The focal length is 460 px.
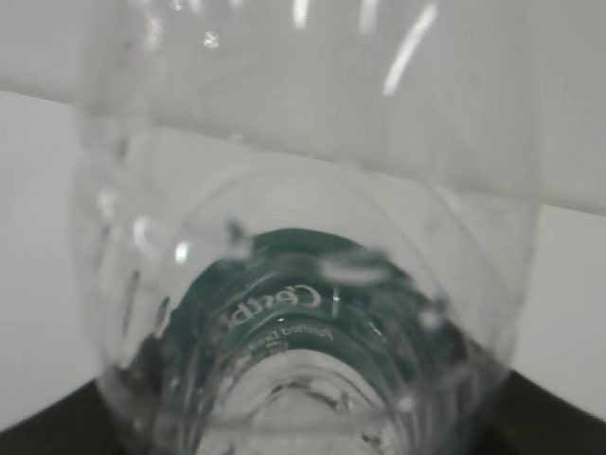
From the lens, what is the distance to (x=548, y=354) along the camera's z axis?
13.14 inches

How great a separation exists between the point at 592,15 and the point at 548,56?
0.138 feet

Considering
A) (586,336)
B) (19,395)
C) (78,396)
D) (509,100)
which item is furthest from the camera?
(509,100)

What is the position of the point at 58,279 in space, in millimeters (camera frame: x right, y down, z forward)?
(-181, 50, 344)

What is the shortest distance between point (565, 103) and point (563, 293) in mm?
170

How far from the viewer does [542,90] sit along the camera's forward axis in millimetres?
420

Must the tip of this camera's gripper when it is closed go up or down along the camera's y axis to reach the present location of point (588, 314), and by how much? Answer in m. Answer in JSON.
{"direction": "down", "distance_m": 0.056}

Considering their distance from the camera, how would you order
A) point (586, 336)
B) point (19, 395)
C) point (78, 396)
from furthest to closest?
point (586, 336) > point (19, 395) > point (78, 396)

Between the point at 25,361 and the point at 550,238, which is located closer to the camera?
the point at 25,361

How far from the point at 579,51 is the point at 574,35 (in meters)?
0.015

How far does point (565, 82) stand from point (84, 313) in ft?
1.416

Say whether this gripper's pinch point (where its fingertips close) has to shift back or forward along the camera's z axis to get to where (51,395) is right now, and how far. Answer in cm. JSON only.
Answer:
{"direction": "forward", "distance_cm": 15.4}

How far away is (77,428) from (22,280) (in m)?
0.327

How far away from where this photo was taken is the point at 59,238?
0.377 meters

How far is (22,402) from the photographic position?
270 millimetres

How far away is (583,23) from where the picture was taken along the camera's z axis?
37.9cm

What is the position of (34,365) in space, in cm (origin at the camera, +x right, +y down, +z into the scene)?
(-16.7, 9.5, 28.9)

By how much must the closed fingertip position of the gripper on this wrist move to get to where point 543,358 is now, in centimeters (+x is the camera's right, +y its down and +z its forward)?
(16.9, 7.9, 20.8)

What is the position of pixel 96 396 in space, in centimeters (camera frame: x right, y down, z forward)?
(-3.3, 2.9, 7.4)

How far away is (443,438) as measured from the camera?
0.083 m

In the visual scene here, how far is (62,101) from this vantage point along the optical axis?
547 millimetres

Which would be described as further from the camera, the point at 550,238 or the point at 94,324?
the point at 550,238

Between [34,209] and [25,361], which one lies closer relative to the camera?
[25,361]

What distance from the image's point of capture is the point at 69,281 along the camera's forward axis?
34.4 centimetres

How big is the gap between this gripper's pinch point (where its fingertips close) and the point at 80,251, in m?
0.299

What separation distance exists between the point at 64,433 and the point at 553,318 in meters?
0.376

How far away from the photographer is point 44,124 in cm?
50.8
